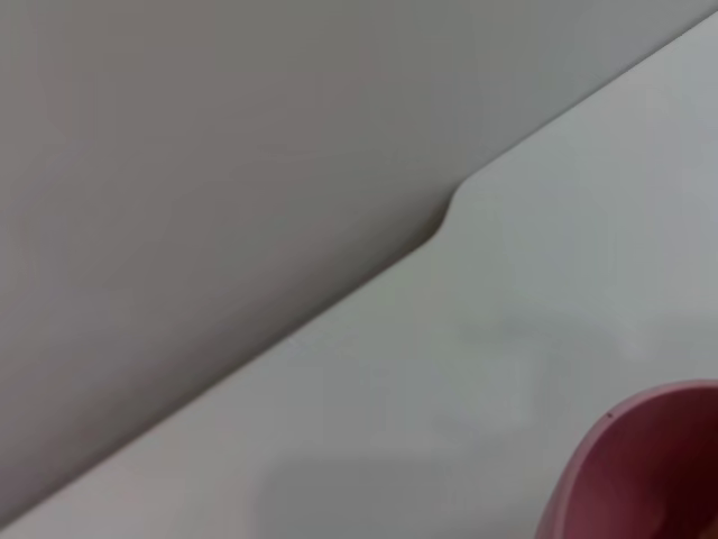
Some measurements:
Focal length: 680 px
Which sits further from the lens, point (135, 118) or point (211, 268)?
Point (211, 268)

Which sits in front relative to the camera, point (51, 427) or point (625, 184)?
Point (51, 427)

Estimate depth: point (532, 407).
33 cm

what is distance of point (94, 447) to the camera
37 cm

